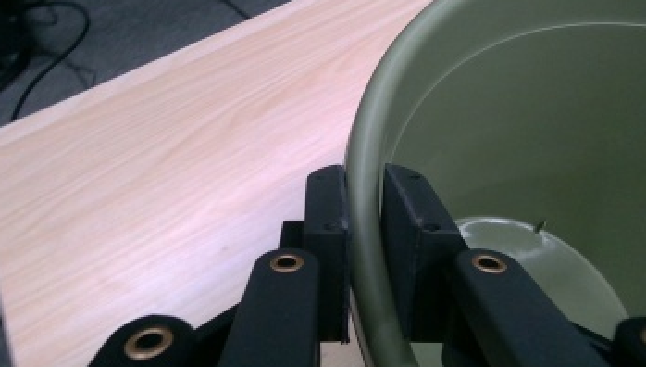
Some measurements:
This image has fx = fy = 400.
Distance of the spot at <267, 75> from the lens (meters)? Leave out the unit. 0.383
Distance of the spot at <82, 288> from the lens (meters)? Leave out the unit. 0.292
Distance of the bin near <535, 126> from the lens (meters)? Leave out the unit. 0.206
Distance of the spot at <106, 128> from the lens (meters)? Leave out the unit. 0.360
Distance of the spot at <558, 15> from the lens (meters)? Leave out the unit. 0.170
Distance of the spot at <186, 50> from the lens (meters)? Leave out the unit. 0.402
